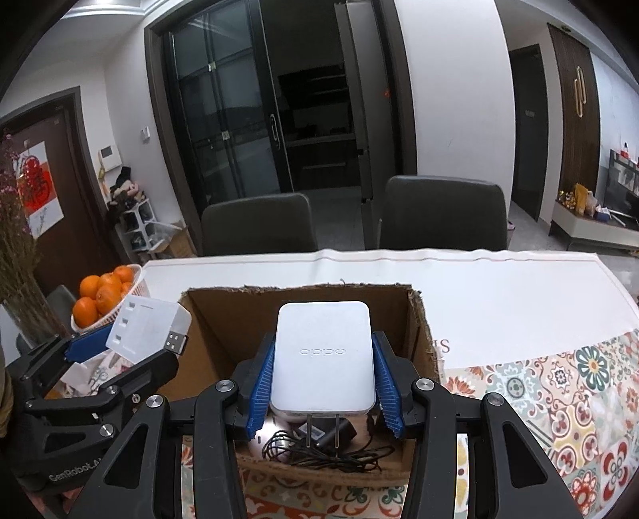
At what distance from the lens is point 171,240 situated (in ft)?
4.877

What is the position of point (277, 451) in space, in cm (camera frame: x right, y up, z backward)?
(-4.8, -18.4, -20.5)

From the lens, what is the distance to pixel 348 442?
21.1 centimetres

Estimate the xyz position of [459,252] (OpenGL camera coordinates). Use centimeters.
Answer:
(29.6, 5.0, -47.4)

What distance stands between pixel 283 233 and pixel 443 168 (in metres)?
0.964

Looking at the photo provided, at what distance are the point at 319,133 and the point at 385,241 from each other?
2771 mm

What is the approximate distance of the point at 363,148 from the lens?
1329mm

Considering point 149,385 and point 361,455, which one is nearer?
point 149,385

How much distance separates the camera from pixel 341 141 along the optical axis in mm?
2774

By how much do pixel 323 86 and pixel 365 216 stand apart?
215.8cm

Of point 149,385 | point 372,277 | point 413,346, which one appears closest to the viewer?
point 149,385

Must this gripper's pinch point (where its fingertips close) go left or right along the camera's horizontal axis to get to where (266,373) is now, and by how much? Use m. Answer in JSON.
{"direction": "left", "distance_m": 0.024}

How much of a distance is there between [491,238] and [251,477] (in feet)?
2.440

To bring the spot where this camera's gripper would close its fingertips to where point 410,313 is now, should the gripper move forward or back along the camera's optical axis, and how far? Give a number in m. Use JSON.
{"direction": "forward", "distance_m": 0.066}

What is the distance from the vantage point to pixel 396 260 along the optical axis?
48.6 cm

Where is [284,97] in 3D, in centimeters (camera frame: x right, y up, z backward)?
(-50.6, 233.0, -259.5)

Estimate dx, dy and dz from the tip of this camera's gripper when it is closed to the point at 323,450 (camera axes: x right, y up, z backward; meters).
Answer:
(-0.001, -0.126, -0.057)

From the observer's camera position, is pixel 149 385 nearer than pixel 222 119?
Yes

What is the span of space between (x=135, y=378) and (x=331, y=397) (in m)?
0.099

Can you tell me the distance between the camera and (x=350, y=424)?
208mm

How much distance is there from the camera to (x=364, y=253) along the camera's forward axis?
1.724ft

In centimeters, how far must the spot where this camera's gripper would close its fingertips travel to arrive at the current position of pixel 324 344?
2.4

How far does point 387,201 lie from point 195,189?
143.8 cm

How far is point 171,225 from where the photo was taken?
58.85 inches

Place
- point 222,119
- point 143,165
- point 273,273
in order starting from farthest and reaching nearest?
1. point 143,165
2. point 222,119
3. point 273,273

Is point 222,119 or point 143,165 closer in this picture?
point 222,119

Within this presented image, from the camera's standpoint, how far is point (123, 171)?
1329mm
